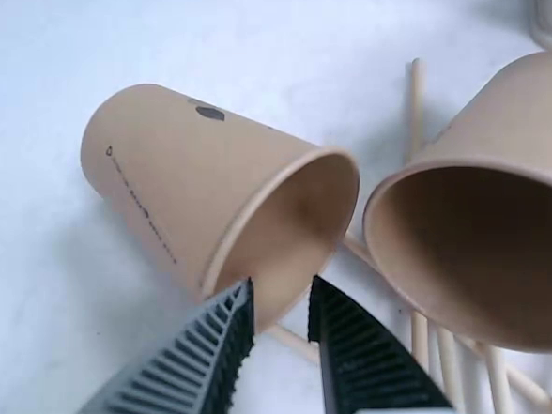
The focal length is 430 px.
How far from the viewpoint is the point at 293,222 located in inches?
6.21

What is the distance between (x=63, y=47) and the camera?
0.221m

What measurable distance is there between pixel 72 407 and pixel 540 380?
0.162 meters

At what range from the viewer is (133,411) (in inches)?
3.29

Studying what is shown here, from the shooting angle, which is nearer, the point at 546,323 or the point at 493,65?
the point at 546,323

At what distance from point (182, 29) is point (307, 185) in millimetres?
125

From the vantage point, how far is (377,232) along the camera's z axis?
128mm

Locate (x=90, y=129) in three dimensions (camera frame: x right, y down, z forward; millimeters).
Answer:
(-64, -27, 146)

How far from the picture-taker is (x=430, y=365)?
149 millimetres

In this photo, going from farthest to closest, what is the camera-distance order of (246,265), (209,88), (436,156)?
1. (209,88)
2. (246,265)
3. (436,156)

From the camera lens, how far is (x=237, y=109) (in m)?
0.196

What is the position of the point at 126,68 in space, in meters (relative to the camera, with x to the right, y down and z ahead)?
(-0.075, -0.069, 0.212)

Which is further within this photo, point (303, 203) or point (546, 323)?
point (303, 203)

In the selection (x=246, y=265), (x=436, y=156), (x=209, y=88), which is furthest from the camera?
(x=209, y=88)

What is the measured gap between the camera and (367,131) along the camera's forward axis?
18.7 centimetres

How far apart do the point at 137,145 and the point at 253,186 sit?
0.049 m

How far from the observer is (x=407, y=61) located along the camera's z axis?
200 mm

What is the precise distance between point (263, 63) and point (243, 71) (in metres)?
0.010

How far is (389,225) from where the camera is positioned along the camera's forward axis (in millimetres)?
132

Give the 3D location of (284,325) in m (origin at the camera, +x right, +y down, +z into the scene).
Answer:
(0.003, 0.043, 0.156)

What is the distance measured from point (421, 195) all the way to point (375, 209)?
1.16 inches

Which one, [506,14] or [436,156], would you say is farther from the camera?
[506,14]

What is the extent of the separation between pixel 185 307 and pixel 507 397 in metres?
0.115
